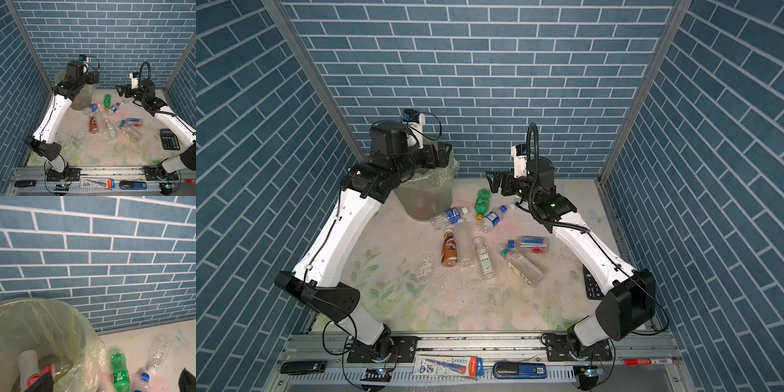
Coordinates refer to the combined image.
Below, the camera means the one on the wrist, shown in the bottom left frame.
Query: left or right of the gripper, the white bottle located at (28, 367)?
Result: Left
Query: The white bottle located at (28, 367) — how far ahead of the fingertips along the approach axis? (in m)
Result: 0.206 m
